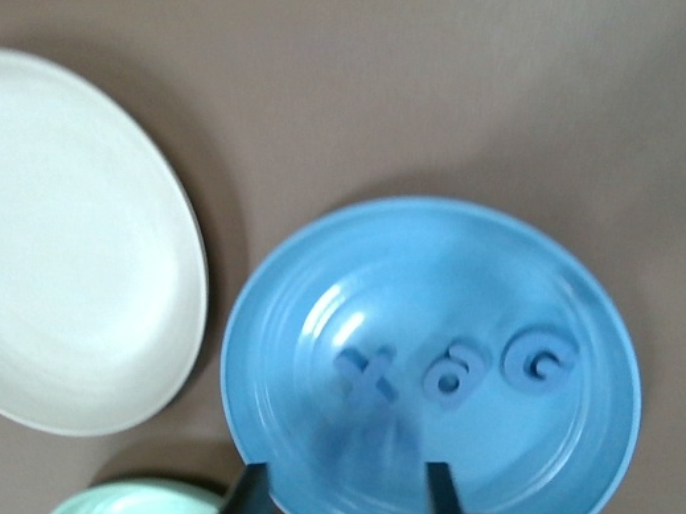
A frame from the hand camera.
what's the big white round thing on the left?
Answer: a white plate
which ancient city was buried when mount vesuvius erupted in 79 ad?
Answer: pompeii was buried by the eruption, along with nearby towns like herculaneum.
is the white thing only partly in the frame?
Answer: yes, its left side is cut off by the edge of the photo.
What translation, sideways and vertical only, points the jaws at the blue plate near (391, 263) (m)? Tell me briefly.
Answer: Roughly 0.017 m right and 0.067 m up.
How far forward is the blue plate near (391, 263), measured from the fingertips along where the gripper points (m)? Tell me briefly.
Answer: About 0.089 m.
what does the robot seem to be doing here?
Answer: picking up or placing small shapes
